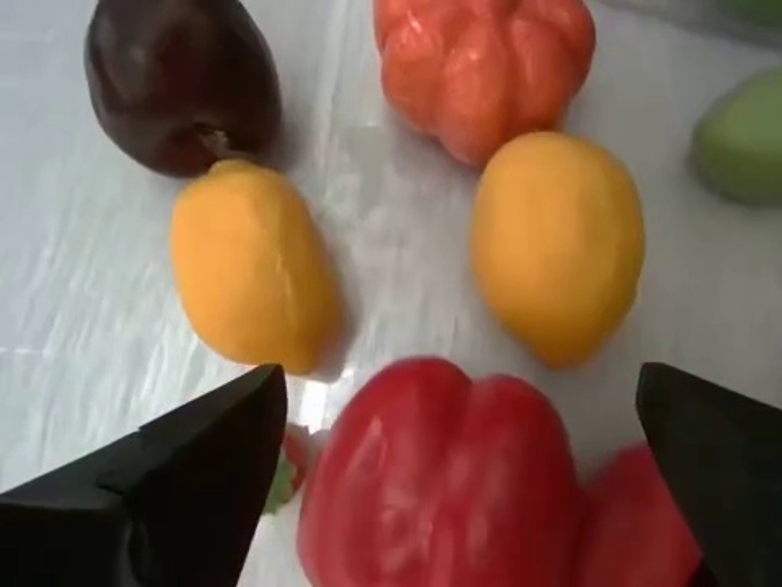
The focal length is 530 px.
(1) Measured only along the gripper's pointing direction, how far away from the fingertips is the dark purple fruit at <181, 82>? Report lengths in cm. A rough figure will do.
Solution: 9 centimetres.
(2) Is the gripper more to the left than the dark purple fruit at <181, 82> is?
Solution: No.
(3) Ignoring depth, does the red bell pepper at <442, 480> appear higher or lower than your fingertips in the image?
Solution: Lower.
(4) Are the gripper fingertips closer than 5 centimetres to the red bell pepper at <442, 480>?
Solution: Yes.
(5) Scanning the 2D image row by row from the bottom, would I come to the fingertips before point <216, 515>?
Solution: No.
